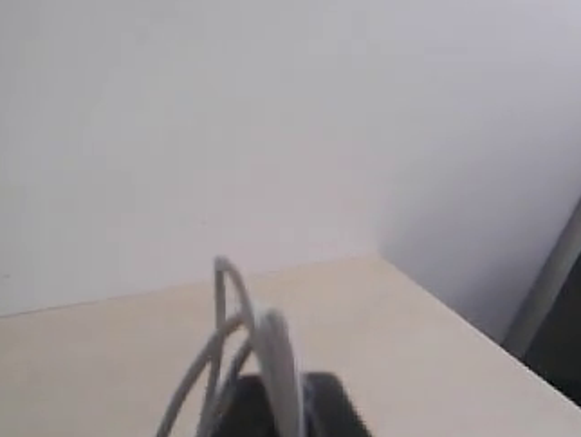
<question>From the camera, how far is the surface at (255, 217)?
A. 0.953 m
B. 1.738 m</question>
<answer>A</answer>
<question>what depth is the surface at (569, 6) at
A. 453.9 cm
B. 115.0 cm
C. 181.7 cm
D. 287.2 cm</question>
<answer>B</answer>
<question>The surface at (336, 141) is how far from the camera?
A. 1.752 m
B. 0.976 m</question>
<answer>B</answer>
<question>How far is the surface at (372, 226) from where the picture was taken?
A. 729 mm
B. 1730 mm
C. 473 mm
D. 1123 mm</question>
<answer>D</answer>
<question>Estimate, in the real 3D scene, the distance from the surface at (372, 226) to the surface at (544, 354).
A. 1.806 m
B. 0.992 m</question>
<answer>A</answer>
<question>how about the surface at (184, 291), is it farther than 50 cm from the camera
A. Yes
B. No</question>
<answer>A</answer>
